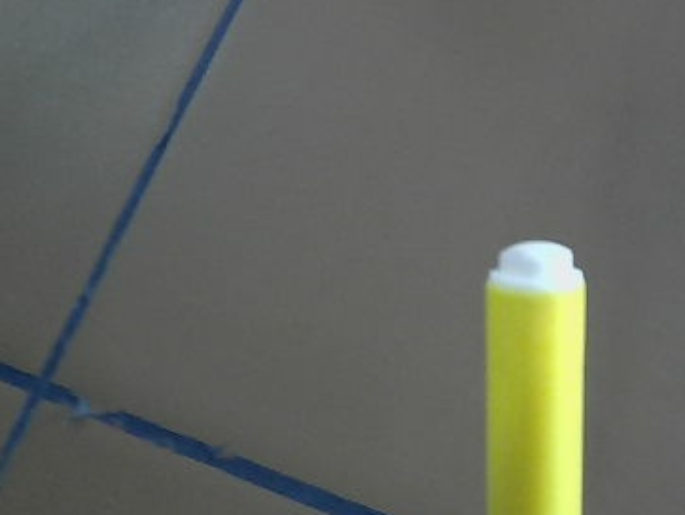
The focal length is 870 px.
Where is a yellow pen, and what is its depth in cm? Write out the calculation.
Location: (536, 284)
Opposite edges: (489, 447), (581, 447)
Size in the image = 581 - 489 = 92 px
Physical size: about 1.4 cm
Depth = focal length * physical size / size in the image = 870 * 1.4 / 92 = 13.2 cm
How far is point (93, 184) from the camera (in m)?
0.57
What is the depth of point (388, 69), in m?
0.54
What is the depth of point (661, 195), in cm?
45.2
